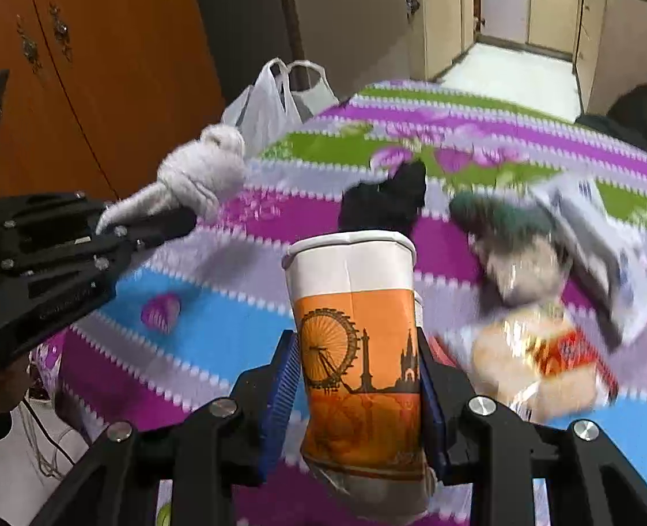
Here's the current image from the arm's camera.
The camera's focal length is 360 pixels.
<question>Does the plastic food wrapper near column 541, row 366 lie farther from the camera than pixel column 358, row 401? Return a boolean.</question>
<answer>True</answer>
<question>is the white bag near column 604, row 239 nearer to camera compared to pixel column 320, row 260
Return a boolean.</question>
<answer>False</answer>
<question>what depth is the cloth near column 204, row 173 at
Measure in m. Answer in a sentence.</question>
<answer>In camera coordinates, the cloth near column 204, row 173 has a depth of 0.177 m.</answer>
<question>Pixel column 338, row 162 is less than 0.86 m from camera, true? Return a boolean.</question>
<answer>True</answer>
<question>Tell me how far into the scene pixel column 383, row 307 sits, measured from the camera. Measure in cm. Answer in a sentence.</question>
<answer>The distance from the camera to pixel column 383, row 307 is 9.9 cm.</answer>
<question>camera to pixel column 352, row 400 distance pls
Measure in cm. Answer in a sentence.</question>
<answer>From the lens, pixel column 352, row 400 is about 9.4 cm away.</answer>
